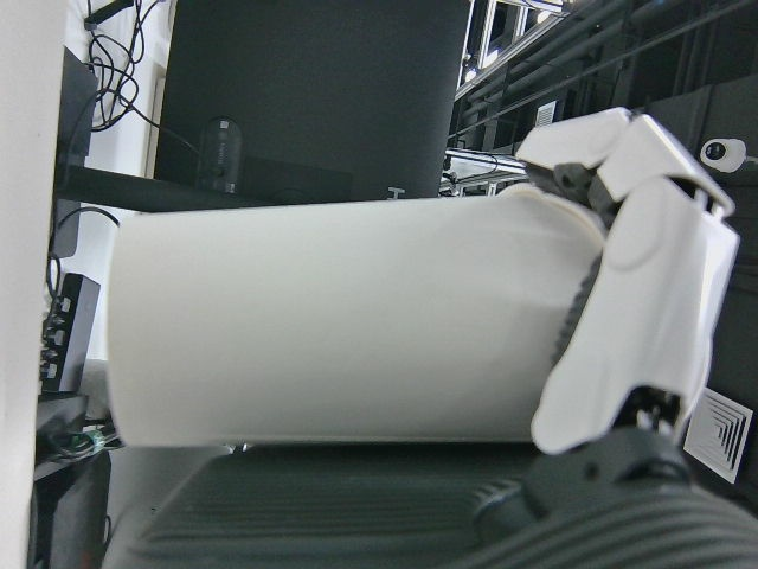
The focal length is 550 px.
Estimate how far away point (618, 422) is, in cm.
7.9
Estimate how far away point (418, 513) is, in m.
0.080
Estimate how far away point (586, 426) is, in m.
0.080
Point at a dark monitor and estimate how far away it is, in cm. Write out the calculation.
Position in the image: (335, 88)
Edge pixels: (164, 101), (451, 101)
Size in pixels = 451 - 164 = 287 px
Actual size ~ 31.5 cm
Distance from the camera = focal length * actual size / size in pixels = 550 * 31.5 / 287 = 60.4 cm
